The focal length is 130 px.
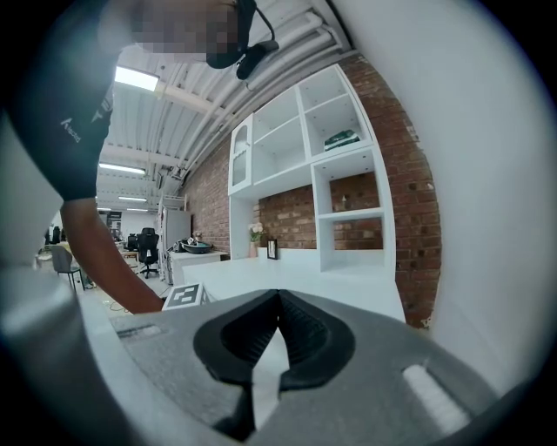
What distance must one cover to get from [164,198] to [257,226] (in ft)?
10.16

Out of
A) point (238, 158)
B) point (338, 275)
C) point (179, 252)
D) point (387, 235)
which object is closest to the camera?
point (387, 235)

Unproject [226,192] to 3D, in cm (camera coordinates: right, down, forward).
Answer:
(-73.1, -41.8, 173.1)

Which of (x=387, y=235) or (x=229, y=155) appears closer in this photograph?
(x=387, y=235)

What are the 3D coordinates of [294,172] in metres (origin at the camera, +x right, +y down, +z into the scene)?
(0.085, -0.276, 0.694)

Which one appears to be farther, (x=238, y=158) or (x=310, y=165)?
(x=238, y=158)

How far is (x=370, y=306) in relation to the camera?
0.26m

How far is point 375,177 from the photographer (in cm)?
65.3

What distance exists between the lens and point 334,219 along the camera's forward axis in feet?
1.91

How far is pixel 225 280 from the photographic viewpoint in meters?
0.53

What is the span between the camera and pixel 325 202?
66.0 centimetres

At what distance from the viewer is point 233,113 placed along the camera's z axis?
157.4 cm

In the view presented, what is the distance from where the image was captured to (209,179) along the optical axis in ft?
7.10

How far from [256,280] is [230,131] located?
2.30 metres

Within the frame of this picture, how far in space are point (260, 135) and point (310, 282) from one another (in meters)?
1.09

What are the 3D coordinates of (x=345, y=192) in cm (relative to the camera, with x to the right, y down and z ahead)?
(42.7, -19.8, 77.5)

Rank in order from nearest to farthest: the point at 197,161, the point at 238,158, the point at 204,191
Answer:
the point at 238,158, the point at 204,191, the point at 197,161

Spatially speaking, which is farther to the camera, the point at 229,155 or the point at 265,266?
the point at 229,155

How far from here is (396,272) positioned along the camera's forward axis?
581mm

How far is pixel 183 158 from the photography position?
7.169 feet

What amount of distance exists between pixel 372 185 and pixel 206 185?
8.207 feet

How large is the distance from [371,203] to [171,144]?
3.69 metres

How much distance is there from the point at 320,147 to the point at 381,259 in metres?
0.72
